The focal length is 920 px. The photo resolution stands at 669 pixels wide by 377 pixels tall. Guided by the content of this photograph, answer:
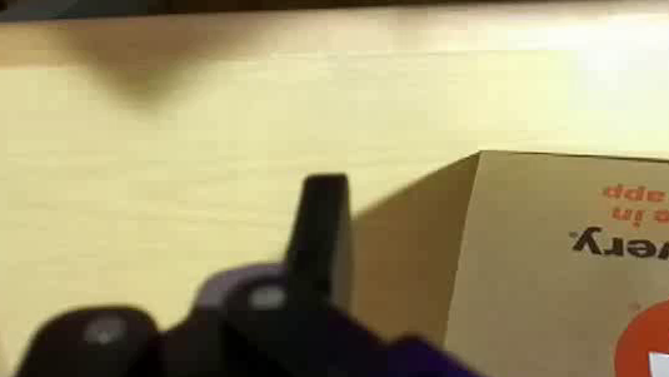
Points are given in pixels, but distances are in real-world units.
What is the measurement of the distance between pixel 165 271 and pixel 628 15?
1.239 ft

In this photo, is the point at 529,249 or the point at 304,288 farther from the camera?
the point at 529,249

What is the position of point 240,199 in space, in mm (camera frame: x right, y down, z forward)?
(-65, 7, 660)

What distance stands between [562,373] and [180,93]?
326 millimetres

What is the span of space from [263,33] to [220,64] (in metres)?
0.04

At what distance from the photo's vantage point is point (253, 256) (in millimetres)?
681

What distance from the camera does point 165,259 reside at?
0.69 m

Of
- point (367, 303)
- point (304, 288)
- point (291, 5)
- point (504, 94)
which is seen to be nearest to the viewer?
point (304, 288)

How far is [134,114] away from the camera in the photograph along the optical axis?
64.2cm

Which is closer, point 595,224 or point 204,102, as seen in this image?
point 595,224

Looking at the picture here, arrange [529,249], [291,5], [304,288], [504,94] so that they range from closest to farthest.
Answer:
[304,288] < [529,249] < [504,94] < [291,5]

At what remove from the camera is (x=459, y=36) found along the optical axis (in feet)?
1.90

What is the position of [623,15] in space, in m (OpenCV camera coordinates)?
(0.183, -0.109, 0.561)

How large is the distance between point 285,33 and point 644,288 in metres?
0.28

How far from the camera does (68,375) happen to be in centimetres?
10.5

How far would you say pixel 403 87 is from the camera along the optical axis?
60.1cm

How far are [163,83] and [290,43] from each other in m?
0.09

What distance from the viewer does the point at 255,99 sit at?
2.043 feet

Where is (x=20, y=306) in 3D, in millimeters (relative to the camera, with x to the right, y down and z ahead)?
(-235, 87, 733)

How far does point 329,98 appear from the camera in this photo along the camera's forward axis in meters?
0.61

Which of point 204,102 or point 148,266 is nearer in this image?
point 204,102

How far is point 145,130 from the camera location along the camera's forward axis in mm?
646

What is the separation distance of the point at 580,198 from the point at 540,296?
4.06 inches
